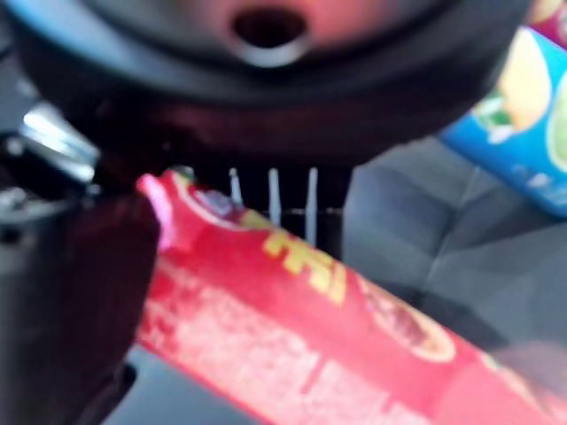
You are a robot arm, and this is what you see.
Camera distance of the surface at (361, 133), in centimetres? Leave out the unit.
7.1
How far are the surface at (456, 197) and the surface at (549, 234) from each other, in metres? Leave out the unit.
0.114
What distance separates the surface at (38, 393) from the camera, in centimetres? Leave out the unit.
8.0
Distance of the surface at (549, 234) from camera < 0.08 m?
no
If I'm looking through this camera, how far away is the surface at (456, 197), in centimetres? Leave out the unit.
25.9
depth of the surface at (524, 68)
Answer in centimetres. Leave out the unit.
11.2
